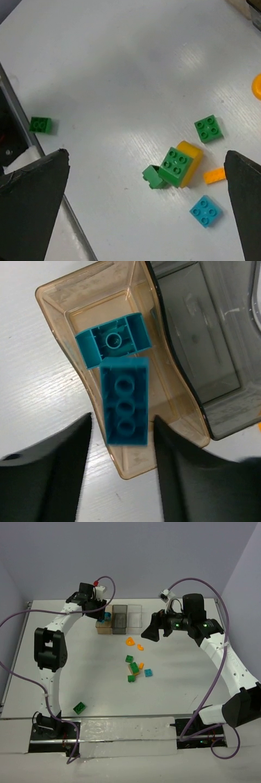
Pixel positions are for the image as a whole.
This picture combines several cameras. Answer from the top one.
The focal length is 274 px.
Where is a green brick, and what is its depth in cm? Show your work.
Pixel: (208, 128)
Edges: (204, 119), (213, 140)
Apparent size = √((213 − 204)² + (140 − 119)²) = 23 px
Actual size ≈ 3.5 cm
Depth = focal length × actual size / apparent size = 274 × 3.5 / 23 = 41.7 cm
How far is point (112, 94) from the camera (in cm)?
50.4
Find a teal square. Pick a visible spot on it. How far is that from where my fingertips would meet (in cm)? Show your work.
Where the fingertips would meet: at (145, 156), depth ≈ 14.9 cm
Teal square: at (205, 211), depth ≈ 37.7 cm
Forward = object depth − fingertip depth = 37.7 − 14.9 = 22.8 cm
Right of the fingertips ≈ 7.4 cm
Down from the fingertips ≈ 10.4 cm
Distance = √(forward² + right² + down²) = √(22.8² + 7.4² + 10.4²) = 26.1 cm
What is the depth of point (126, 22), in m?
0.528
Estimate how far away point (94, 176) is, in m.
0.481
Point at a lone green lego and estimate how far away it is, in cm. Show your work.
Pixel: (40, 124)
Edges: (30, 123), (53, 126)
Apparent size = √((53 − 30)² + (126 − 123)²) = 23 px
Actual size ≈ 4.7 cm
Depth = focal length × actual size / apparent size = 274 × 4.7 / 23 = 56.0 cm
